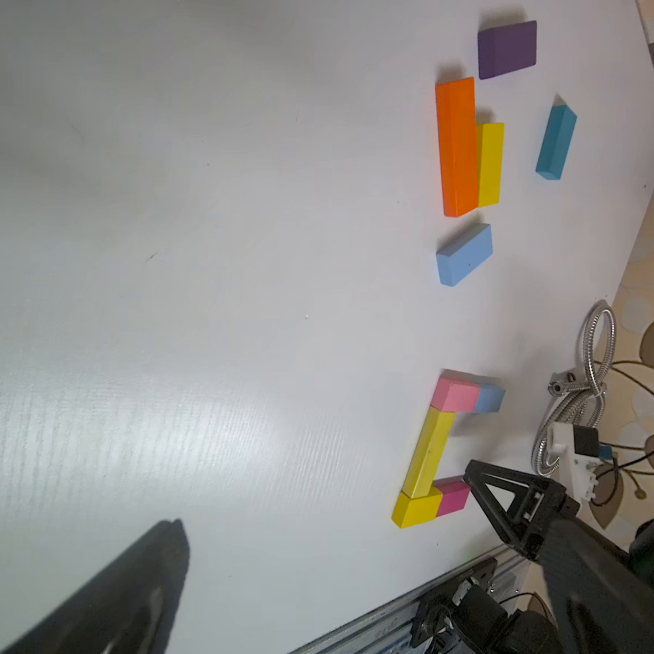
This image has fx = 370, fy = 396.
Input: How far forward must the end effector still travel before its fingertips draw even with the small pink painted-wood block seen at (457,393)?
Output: ~9.6 inches.
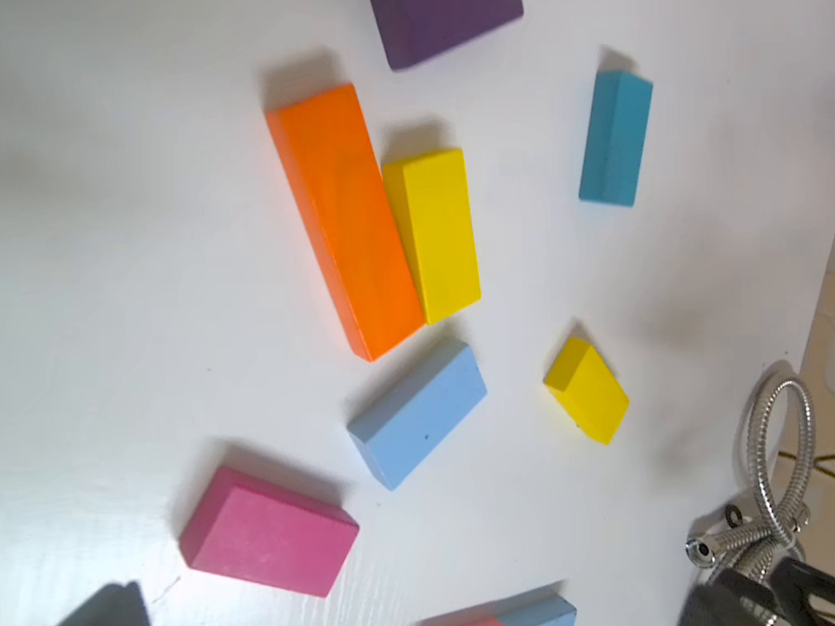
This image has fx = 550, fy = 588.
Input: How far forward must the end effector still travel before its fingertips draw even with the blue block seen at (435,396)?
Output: ~5.0 inches.
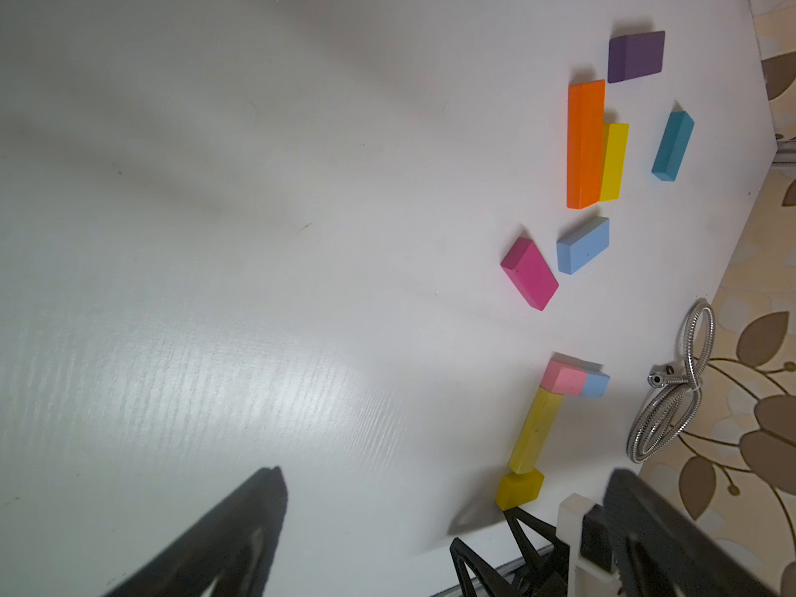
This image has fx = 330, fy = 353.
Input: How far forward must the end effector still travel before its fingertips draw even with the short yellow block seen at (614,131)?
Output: ~9.8 inches.
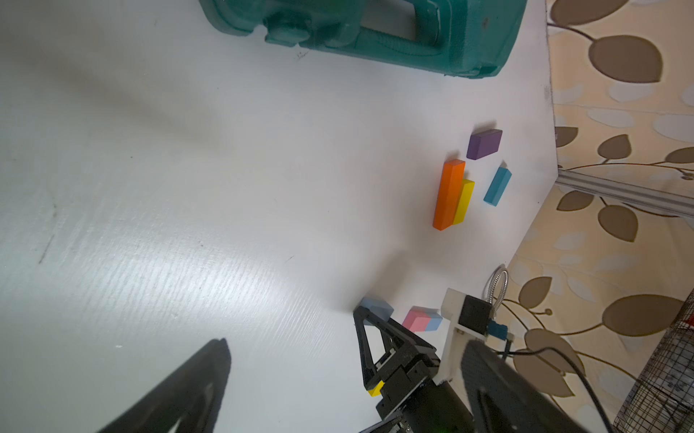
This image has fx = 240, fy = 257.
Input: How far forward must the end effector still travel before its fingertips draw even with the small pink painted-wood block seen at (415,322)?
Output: ~8.7 inches.
